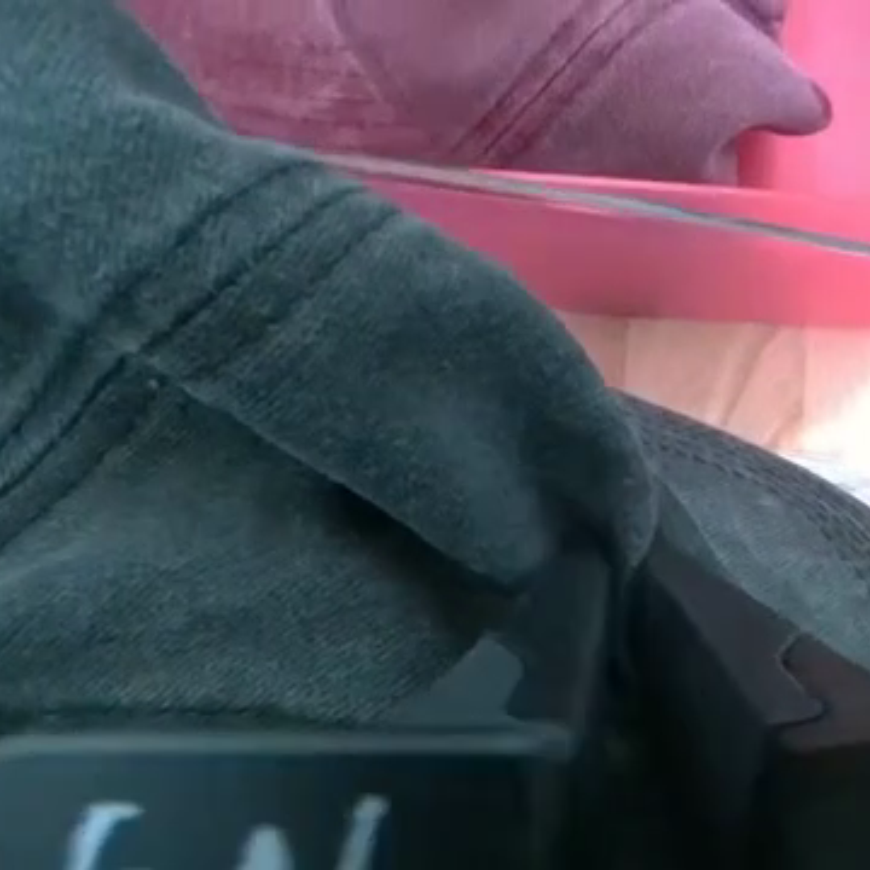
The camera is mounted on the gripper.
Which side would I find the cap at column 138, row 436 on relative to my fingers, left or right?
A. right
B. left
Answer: B
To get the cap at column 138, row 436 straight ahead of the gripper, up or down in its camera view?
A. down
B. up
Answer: B
